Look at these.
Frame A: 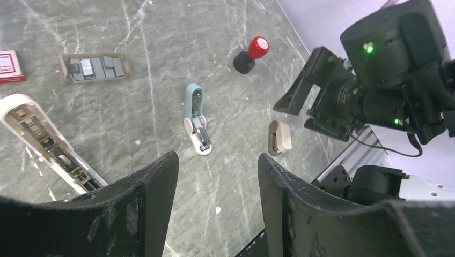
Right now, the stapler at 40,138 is 20 cm from the gripper tips.
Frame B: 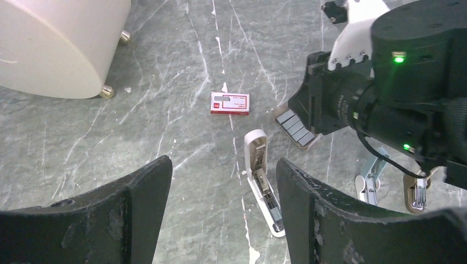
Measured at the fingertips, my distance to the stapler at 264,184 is 22 cm.
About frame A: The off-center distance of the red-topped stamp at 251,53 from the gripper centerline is 5 cm right.
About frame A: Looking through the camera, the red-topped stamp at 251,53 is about 43 cm away.
